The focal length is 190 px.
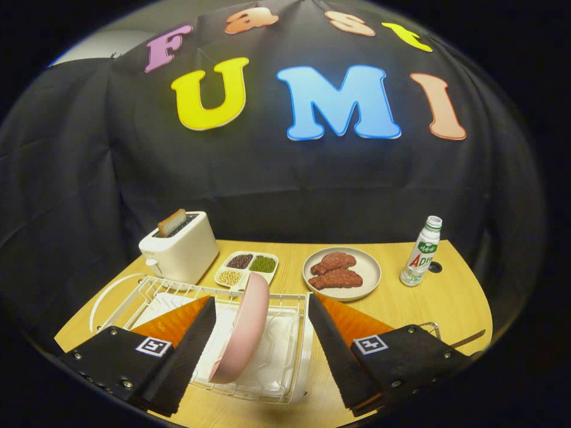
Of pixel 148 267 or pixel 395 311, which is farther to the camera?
pixel 148 267

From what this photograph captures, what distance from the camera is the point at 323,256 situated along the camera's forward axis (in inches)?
19.75

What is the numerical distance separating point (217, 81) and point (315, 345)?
2.730ft

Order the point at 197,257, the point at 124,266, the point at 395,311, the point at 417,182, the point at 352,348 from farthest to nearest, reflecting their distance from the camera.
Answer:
the point at 124,266
the point at 417,182
the point at 197,257
the point at 395,311
the point at 352,348

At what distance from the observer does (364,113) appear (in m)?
0.465

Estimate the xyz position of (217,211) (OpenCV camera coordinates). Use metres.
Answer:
(-0.243, -0.012, 0.674)

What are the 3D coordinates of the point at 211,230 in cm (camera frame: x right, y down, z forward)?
(-20.8, 5.2, 52.0)

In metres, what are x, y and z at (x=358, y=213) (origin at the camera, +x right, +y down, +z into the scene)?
(0.238, -0.005, 0.601)

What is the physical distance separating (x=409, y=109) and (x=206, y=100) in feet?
2.123

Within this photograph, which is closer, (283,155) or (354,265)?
(354,265)

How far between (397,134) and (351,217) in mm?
341

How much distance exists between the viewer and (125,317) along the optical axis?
0.274m

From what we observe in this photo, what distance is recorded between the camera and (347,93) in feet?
1.459

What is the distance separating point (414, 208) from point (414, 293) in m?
0.336

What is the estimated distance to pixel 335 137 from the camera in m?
0.514

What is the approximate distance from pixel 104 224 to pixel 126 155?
1.250 ft

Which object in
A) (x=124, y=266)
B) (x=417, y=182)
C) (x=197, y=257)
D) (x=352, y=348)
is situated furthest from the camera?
(x=124, y=266)

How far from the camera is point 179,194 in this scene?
0.663 m

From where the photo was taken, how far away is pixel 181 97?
495 mm

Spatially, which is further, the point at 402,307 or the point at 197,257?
the point at 197,257

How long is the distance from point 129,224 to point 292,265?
2.753ft

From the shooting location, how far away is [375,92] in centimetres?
42.4

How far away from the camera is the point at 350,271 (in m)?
0.426
